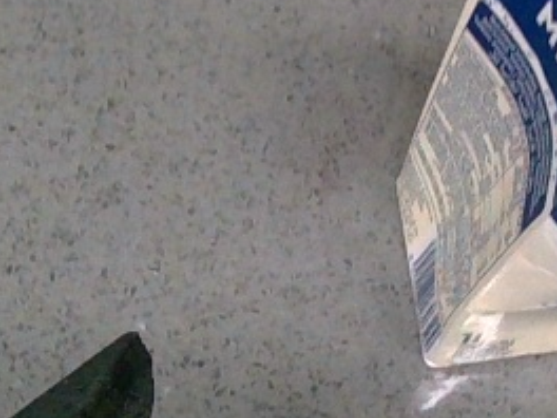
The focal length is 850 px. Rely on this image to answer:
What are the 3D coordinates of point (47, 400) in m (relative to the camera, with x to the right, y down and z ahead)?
(-0.023, 0.019, 0.090)

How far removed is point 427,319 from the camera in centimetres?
26.0

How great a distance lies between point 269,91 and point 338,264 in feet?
0.241

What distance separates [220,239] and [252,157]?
0.111 feet

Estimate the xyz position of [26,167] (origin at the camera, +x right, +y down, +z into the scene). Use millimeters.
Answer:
(-83, -14, 298)

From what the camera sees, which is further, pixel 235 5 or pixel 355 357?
pixel 235 5

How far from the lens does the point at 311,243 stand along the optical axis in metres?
0.285

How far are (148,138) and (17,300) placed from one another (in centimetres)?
7.0

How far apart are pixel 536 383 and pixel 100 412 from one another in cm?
20.4

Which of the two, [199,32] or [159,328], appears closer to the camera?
[159,328]

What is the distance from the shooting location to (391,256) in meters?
0.284

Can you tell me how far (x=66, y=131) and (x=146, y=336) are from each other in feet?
0.266

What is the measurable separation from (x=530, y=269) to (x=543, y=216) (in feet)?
0.056

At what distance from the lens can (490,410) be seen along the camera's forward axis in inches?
10.19

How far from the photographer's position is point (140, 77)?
317 millimetres

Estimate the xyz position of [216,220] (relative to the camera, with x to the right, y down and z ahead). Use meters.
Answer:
(-0.020, 0.004, 0.289)

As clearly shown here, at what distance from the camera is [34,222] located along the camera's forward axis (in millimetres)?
288

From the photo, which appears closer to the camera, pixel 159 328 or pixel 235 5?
pixel 159 328

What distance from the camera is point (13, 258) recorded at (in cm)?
28.2

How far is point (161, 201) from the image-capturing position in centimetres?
29.2

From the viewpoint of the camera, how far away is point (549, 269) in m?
0.179
